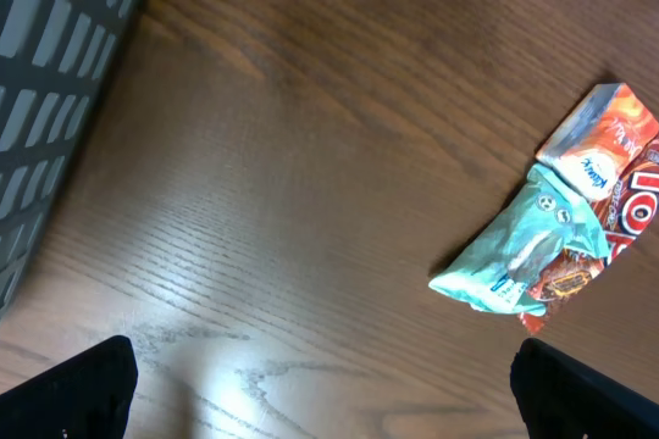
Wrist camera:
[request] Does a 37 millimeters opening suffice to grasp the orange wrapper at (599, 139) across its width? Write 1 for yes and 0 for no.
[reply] 0
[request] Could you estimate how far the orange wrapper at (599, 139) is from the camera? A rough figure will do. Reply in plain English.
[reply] 279 millimeters.
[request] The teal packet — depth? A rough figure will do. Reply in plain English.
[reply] I'd estimate 281 millimeters.
